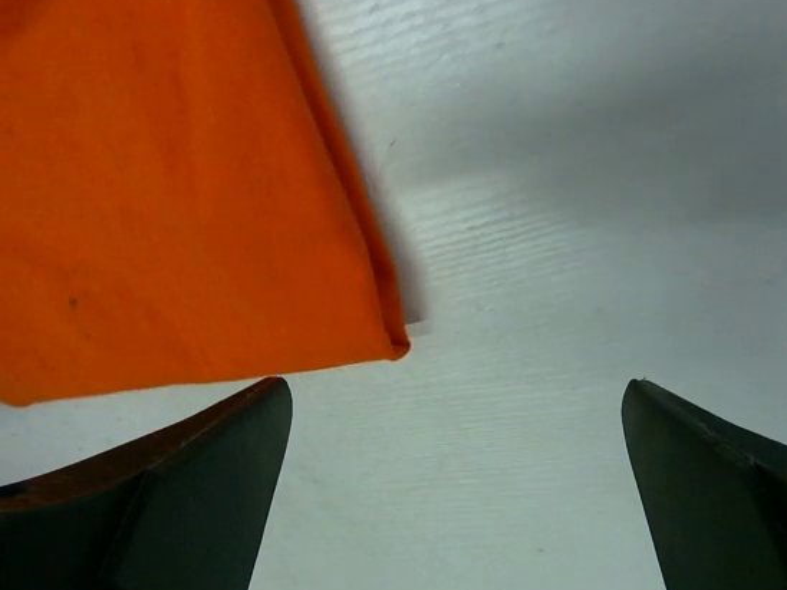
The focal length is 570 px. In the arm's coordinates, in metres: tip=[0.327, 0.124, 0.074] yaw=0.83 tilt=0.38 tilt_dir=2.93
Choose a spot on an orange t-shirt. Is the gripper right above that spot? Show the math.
Orange t-shirt: at (190, 233)
Going straight down, the gripper lands at: (486, 265)
Offset right in the image ≈ -0.111 m
Offset up in the image ≈ 0.008 m
Image right, in the arm's axes = (cos(yaw), sin(yaw)) = (cos(0.83), sin(0.83)) = (0.675, 0.738)
Image up, in the arm's axes = (-sin(yaw), cos(yaw)) = (-0.738, 0.675)
Move = offset right × image right + offset up × image up = -0.111 × (0.675, 0.738) + 0.008 × (-0.738, 0.675) = (-0.081, -0.077) m
Target = tip + move = (0.327, 0.124) + (-0.081, -0.077) = (0.246, 0.047) m
Length of the move = √((-0.081)² + (-0.077)²) = 0.112 m
Lined up (within 0.02 m)? 0.112 ≥ 0.02, so no
